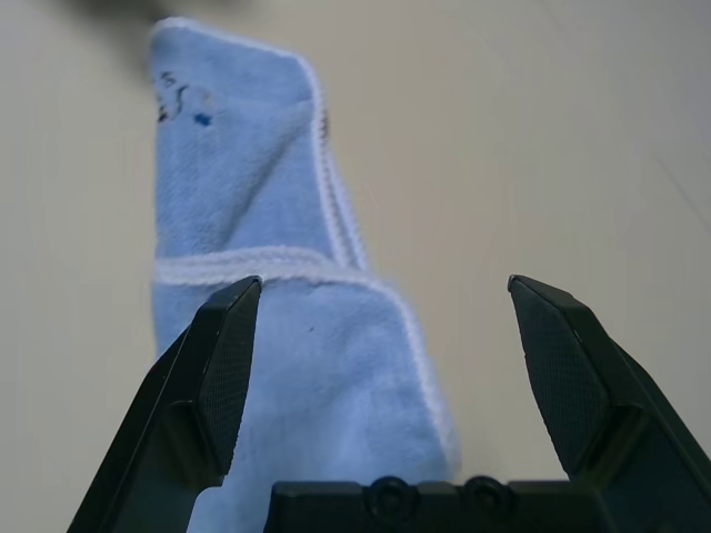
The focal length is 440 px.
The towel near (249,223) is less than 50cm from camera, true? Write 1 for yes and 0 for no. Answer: 1
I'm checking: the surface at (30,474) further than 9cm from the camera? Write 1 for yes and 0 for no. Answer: 1
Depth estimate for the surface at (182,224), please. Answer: Roughly 24.9cm.
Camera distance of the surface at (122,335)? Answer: Roughly 22.7cm.
